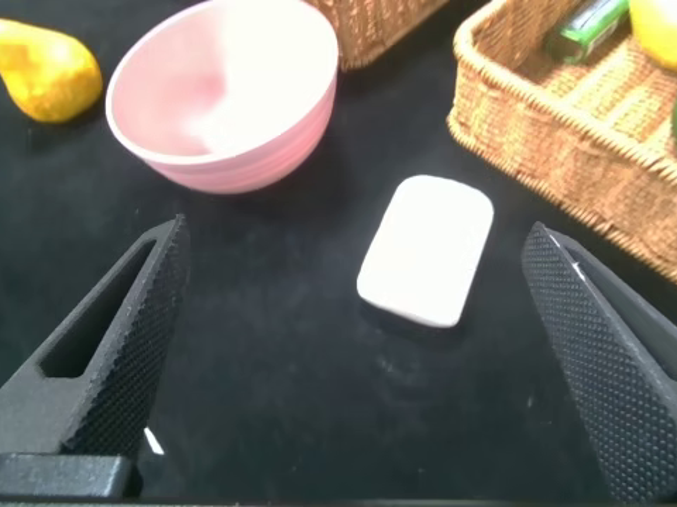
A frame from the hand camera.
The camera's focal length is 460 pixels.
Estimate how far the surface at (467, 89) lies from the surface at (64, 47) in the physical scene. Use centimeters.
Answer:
31.6 centimeters
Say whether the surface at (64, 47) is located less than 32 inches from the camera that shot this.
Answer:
yes
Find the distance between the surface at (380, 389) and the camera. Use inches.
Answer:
Approximately 9.7 inches.
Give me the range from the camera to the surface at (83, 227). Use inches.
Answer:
Roughly 12.9 inches from the viewpoint.
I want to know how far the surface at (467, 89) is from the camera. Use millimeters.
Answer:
Close to 287 millimeters.
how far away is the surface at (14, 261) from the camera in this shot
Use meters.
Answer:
About 0.322 meters from the camera.
